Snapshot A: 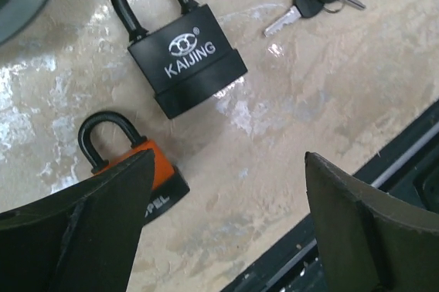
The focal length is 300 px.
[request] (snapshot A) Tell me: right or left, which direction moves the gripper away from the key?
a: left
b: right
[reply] a: left
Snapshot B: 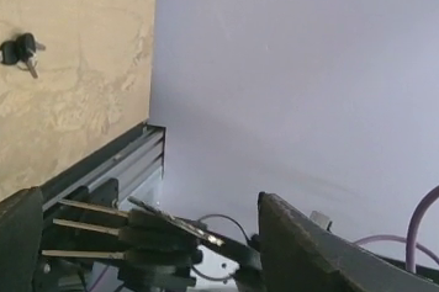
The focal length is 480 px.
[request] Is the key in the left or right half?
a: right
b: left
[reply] b: left
